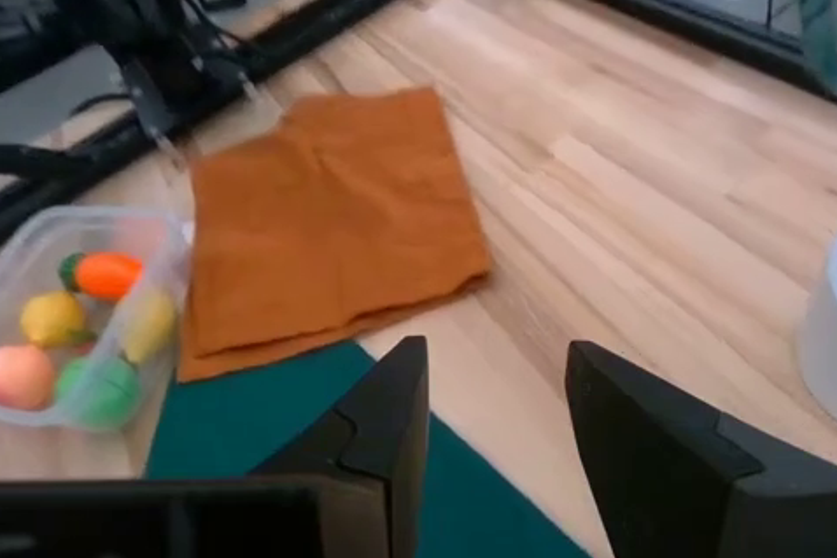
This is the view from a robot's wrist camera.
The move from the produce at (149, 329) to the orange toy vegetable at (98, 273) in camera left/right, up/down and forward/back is 68 mm to the left, 39 mm up and 54 mm forward.
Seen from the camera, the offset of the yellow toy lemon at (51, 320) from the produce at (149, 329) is 93 mm to the left, 3 mm up and 34 mm forward.
